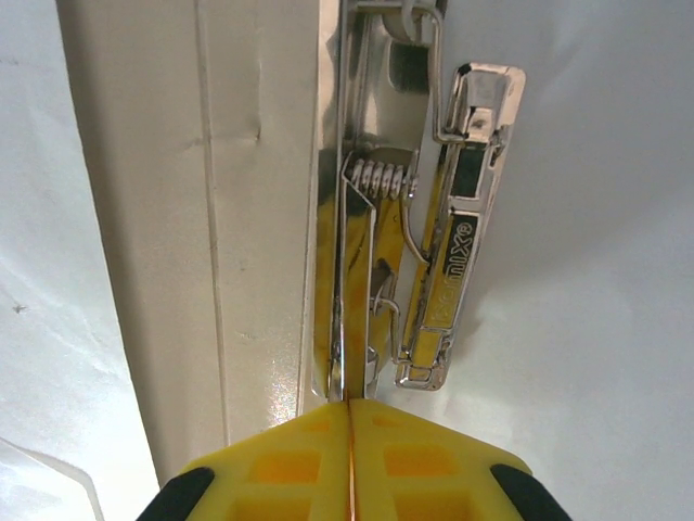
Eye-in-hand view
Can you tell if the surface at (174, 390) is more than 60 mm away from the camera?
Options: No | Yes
Yes
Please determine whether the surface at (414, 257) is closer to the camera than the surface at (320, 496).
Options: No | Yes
No
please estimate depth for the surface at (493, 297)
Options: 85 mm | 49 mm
85 mm
